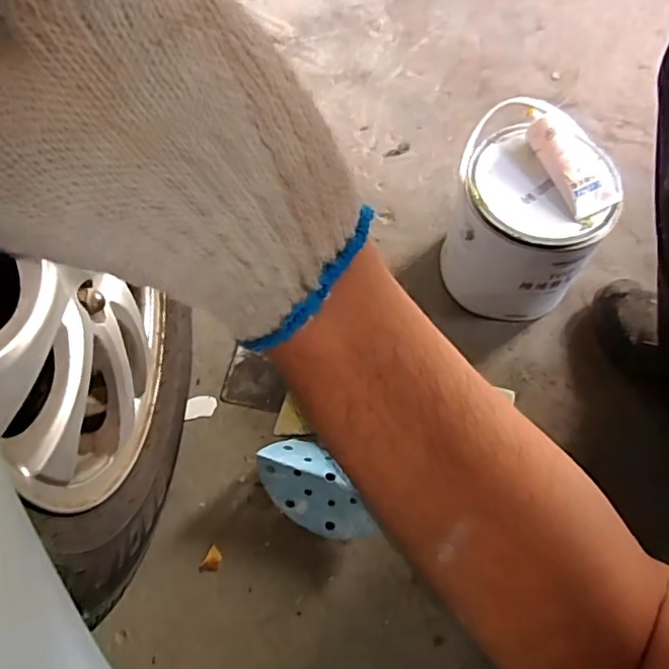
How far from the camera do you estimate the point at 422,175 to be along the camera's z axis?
80.7 centimetres

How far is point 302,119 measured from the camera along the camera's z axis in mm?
124

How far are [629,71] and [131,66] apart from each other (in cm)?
98.3

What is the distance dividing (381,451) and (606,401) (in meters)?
0.56

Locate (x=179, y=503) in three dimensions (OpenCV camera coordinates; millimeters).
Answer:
(-163, 178, 596)

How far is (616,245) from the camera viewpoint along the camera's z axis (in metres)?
0.76

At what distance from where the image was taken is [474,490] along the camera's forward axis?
176 millimetres

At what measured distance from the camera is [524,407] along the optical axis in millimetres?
658

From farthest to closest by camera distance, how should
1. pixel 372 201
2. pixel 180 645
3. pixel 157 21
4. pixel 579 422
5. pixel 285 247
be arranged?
pixel 372 201 > pixel 579 422 > pixel 180 645 > pixel 285 247 > pixel 157 21

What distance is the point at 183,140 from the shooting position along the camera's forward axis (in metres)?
0.11

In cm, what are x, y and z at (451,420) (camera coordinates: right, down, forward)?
(3.4, 2.5, 16.6)

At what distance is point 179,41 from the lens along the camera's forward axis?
107mm

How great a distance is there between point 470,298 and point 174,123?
2.009ft

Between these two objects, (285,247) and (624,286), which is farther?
(624,286)

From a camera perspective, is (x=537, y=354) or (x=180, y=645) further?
(x=537, y=354)

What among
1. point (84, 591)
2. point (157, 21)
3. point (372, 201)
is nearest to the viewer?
point (157, 21)

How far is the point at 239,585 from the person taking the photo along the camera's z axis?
563 millimetres

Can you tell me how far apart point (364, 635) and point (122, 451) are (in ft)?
0.96

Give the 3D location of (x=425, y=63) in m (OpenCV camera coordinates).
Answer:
(0.134, -0.396, 0.896)

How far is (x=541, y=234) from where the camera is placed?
0.58 m

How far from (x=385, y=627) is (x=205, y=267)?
0.52m

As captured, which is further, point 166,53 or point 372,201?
point 372,201

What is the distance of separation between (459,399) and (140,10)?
0.394 feet
